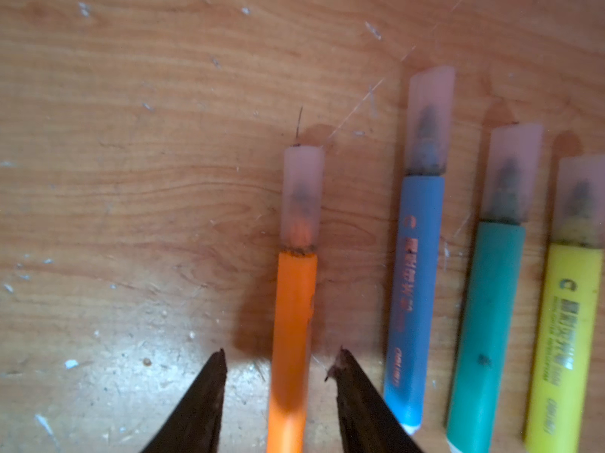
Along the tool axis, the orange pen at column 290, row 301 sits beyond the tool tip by 0.01 meters.
